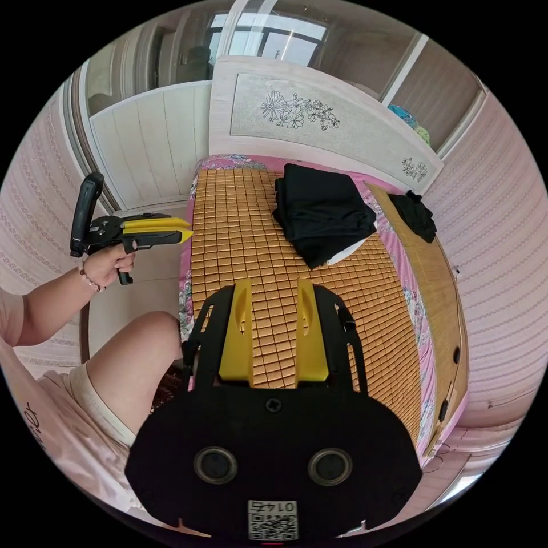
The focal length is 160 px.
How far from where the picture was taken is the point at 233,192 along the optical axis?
19.18 inches

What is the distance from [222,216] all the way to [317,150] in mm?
626

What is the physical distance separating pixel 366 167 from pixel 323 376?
3.690ft

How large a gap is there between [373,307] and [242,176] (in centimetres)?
65.5

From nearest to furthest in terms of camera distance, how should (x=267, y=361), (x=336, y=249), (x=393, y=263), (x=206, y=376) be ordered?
(x=206, y=376) < (x=267, y=361) < (x=336, y=249) < (x=393, y=263)

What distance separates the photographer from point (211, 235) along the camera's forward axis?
0.405 m

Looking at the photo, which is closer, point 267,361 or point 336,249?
point 267,361

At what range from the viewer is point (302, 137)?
573 mm

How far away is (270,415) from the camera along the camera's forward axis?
40 mm

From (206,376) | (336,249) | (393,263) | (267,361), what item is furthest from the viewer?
(393,263)

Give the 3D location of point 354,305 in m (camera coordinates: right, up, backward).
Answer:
(0.231, -0.076, -0.431)

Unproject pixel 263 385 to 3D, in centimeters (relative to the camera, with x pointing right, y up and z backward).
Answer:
(-2.4, -21.8, -28.7)

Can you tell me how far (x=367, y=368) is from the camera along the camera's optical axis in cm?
36.1

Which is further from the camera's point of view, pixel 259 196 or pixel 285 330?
pixel 259 196

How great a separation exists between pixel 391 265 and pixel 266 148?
29.98 inches

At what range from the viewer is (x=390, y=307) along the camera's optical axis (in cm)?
46.9

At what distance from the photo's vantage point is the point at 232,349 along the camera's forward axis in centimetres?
6.8

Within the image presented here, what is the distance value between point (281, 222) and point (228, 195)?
20.7 cm

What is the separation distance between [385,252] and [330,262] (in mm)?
346

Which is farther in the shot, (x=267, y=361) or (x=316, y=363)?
(x=267, y=361)

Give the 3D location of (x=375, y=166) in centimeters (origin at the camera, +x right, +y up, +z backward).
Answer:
(62.9, 69.8, -73.3)

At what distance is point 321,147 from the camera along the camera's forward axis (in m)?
0.626

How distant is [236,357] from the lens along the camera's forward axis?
0.214 feet
